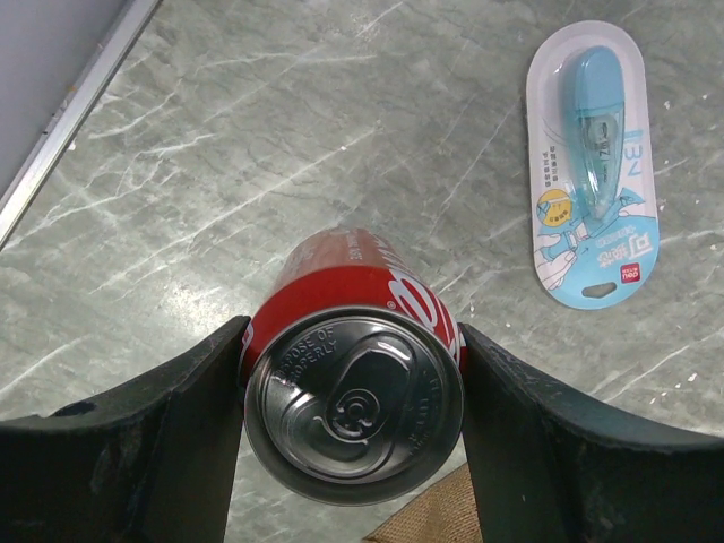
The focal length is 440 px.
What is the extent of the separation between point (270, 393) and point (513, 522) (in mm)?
60

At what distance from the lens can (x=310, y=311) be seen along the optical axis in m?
0.105

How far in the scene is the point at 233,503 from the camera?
303 mm

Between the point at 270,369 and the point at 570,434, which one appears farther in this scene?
the point at 270,369

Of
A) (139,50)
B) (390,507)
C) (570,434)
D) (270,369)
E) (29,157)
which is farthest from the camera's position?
(390,507)

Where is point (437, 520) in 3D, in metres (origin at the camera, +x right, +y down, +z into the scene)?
(0.049, 0.157, 0.280)

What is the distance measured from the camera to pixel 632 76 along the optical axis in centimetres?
25.2

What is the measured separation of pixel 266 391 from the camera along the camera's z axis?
0.105 m

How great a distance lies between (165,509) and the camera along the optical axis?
7.5 cm

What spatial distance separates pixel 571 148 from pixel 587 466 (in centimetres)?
23.3

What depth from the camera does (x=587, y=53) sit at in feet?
0.784

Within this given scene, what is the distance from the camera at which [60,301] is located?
0.880 ft

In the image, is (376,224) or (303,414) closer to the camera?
(303,414)

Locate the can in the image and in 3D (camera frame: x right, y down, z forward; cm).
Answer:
(353,407), at (-0.2, 3.2, 10.5)

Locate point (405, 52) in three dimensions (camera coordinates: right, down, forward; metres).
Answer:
(0.025, -0.125, 0.248)

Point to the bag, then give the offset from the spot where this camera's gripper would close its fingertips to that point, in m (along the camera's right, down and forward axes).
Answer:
[436,520], offset (0.047, 0.139, 0.132)

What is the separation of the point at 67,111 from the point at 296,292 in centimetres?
23.2

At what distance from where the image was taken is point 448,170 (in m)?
0.262

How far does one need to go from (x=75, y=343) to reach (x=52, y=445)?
0.891 ft
